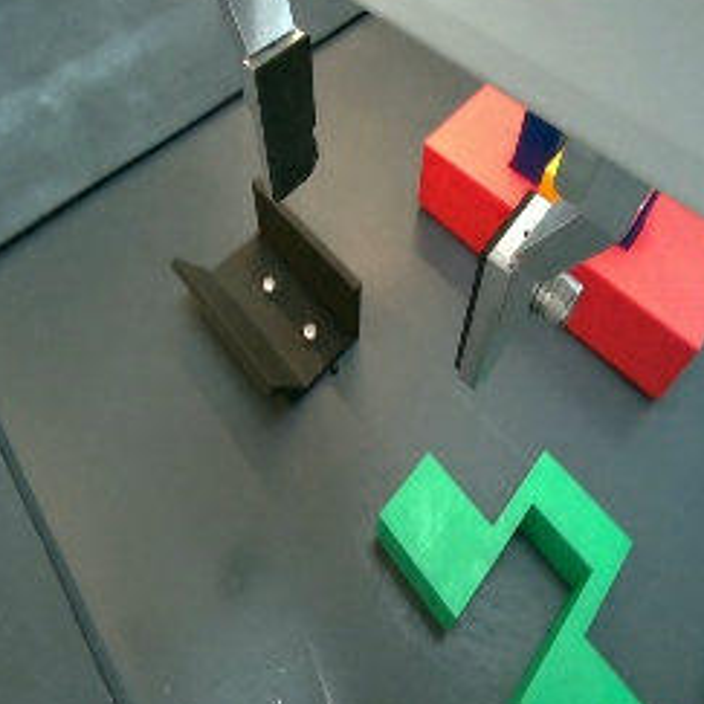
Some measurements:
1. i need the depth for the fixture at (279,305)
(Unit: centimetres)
36.3
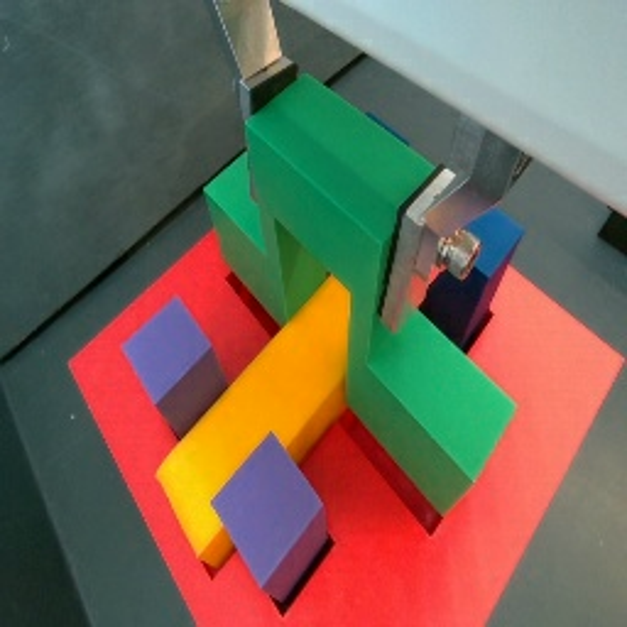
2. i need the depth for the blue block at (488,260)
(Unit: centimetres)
17.5
